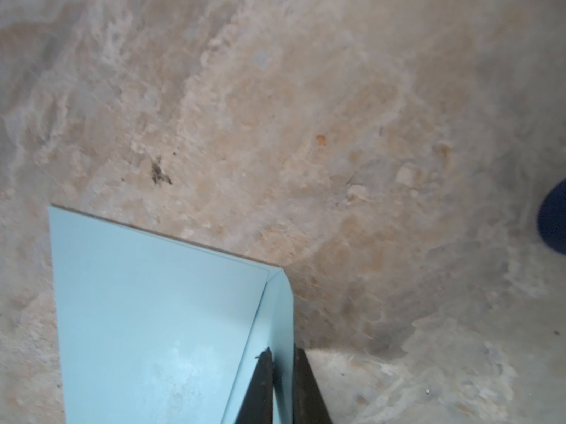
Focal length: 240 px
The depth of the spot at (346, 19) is 8cm.
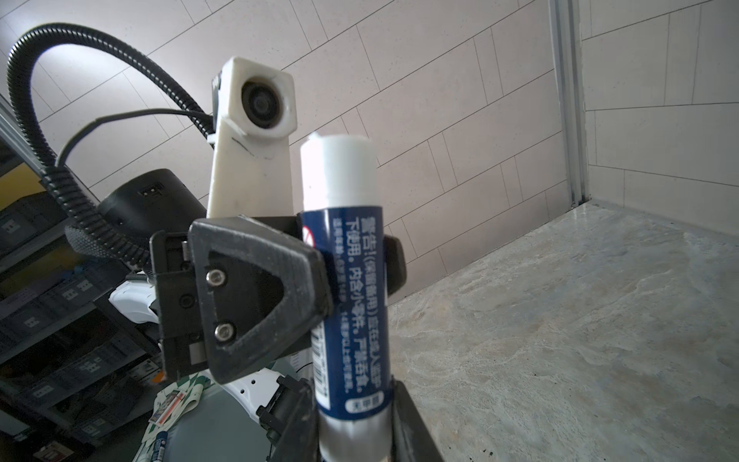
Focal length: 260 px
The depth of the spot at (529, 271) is 56cm.
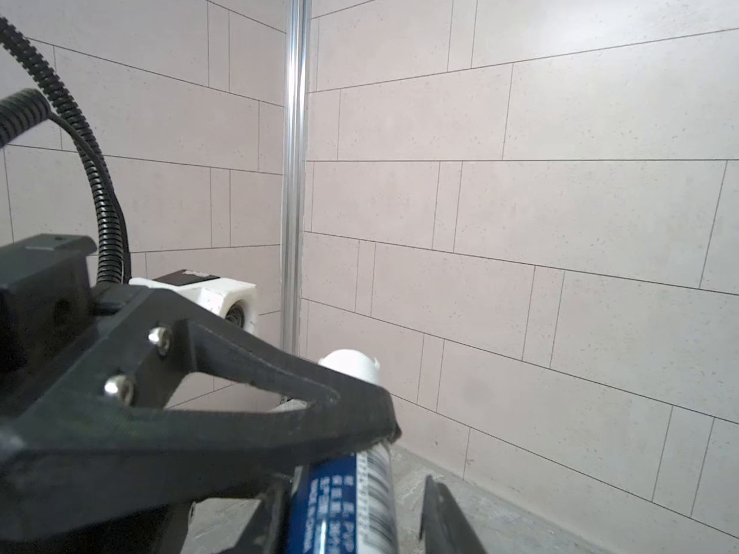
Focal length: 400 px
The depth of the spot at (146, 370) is 9cm.
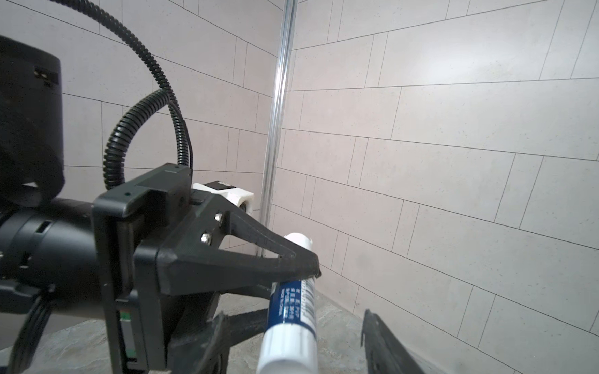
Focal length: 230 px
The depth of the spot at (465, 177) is 50cm.
